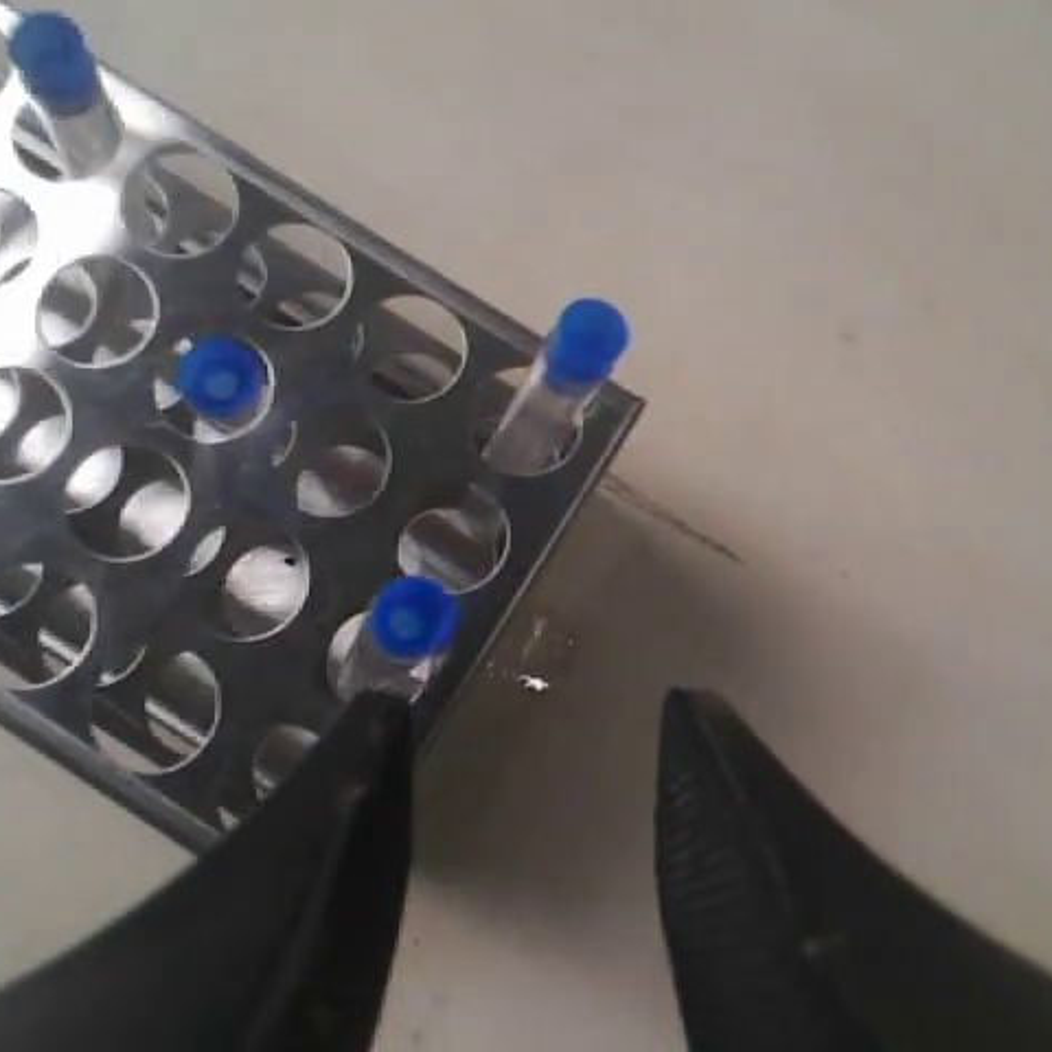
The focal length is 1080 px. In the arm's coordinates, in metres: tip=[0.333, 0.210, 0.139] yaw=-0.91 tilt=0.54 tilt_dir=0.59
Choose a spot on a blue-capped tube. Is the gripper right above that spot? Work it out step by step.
Blue-capped tube: pixel (535, 432)
Where the gripper would land: (501, 719)
Offset right in the image ≈ 0.003 m
Offset up in the image ≈ 0.054 m
Image right, in the arm's axes = (cos(yaw), sin(yaw)) = (cos(-0.91), sin(-0.91)) = (0.614, -0.790)
Image up, in the arm's axes = (-sin(yaw), cos(yaw)) = (0.790, 0.614)
Move = offset right × image right + offset up × image up = 0.003 × (0.614, -0.790) + 0.054 × (0.790, 0.614) = (0.045, 0.031) m
Target = tip + move = (0.333, 0.210) + (0.045, 0.031) = (0.378, 0.241) m
Length of the move = √(0.045² + 0.031²) = 0.055 m
Lined up (within 0.02 m)? 0.055 ≥ 0.02, so no
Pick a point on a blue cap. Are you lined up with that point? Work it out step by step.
Blue cap: pixel (413, 614)
Where the gripper would land: (501, 719)
Offset right in the image ≈ -0.016 m
Offset up in the image ≈ 0.018 m
Image right, in the arm's axes = (cos(yaw), sin(yaw)) = (cos(-0.91), sin(-0.91)) = (0.614, -0.790)
Image up, in the arm's axes = (-sin(yaw), cos(yaw)) = (0.790, 0.614)
Move = offset right × image right + offset up × image up = -0.016 × (0.614, -0.790) + 0.018 × (0.790, 0.614) = (0.004, 0.024) m
Target = tip + move = (0.333, 0.210) + (0.004, 0.024) = (0.337, 0.234) m
Length of the move = √(0.004² + 0.024²) = 0.024 m
Lined up (within 0.02 m)? 0.024 ≥ 0.02, so no
